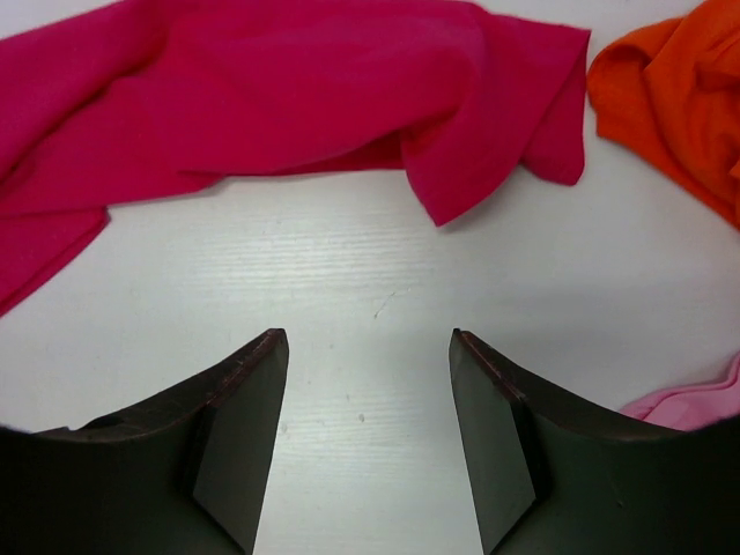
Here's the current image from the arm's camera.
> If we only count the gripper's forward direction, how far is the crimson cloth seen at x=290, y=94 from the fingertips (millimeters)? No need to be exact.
182 millimeters.
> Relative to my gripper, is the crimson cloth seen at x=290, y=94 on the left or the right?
Left.
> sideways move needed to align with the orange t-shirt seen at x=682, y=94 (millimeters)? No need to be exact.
Right: 175 millimeters.
